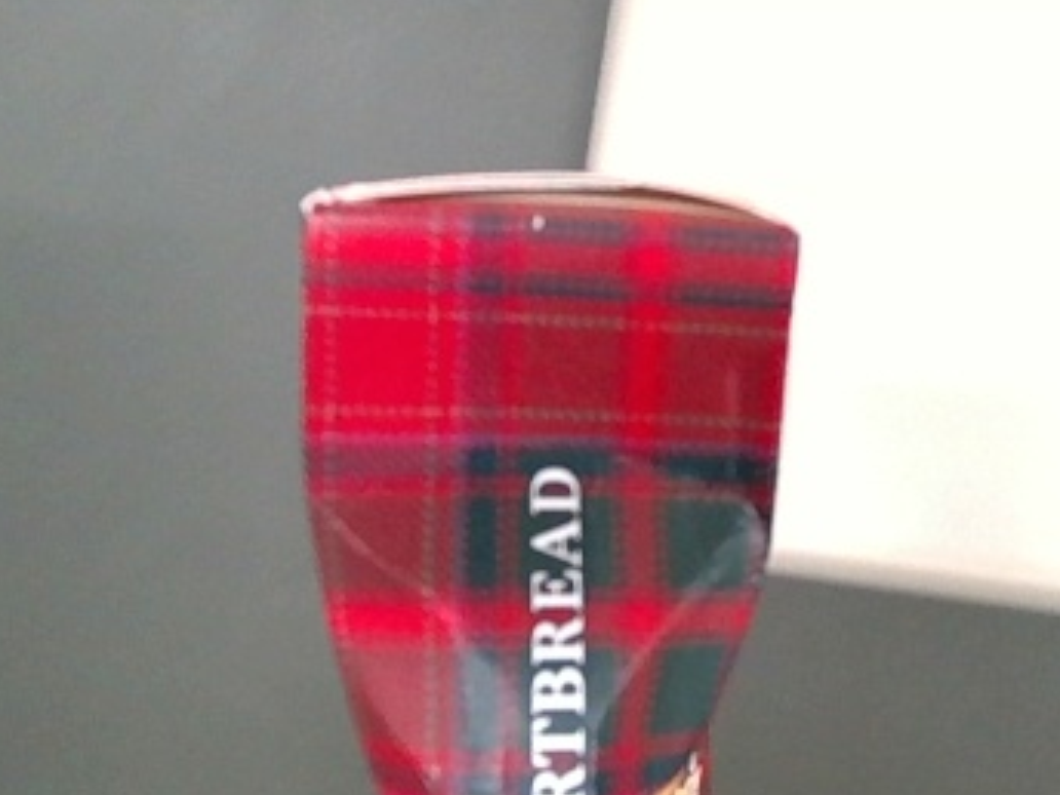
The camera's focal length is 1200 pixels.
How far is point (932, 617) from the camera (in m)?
0.48
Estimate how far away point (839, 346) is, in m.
0.45
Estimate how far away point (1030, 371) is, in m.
0.46
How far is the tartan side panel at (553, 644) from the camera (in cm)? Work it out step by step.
True size ~ 3.5 cm
Opposite edges: (334, 644), (741, 644)
Size in pixels = 741 - 334 = 407 px
Distance = focal length * true size / size in pixels = 1200 * 3.5 / 407 = 10.3 cm
